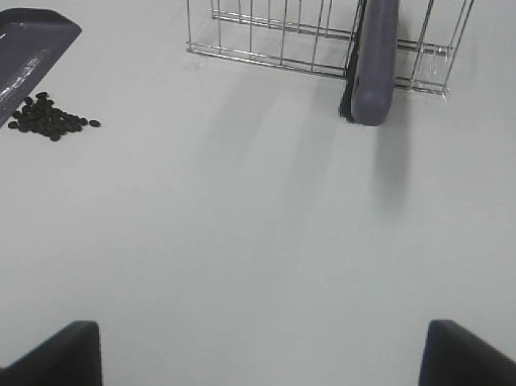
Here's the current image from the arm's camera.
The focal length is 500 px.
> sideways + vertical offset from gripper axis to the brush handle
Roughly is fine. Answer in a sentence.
The alignment correction needed for the brush handle in the gripper's own frame is 10 cm right and 7 cm up.
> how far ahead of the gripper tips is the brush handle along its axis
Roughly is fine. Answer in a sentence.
To be level with the brush handle, the gripper must still advance 32 cm.
